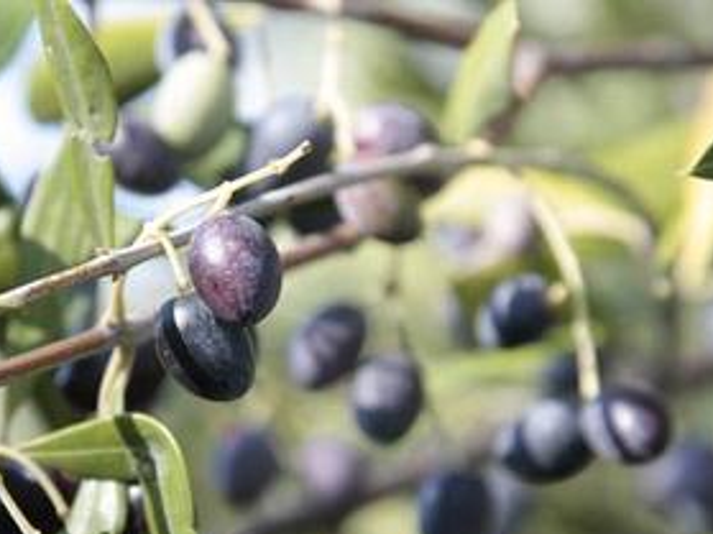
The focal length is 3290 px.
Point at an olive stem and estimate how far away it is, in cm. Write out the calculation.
Pixel: (573, 292)
Endpoints: (530, 187), (596, 394)
Apparent span = √((596 - 530)² + (394 - 187)²) = 217 px
Real span ≈ 3.3 cm
Distance from the camera = focal length × real span / apparent span = 3290 × 3.3 / 217 = 50.0 cm
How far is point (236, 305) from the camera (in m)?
0.386
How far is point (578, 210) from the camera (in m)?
0.618
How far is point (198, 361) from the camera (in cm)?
39.5
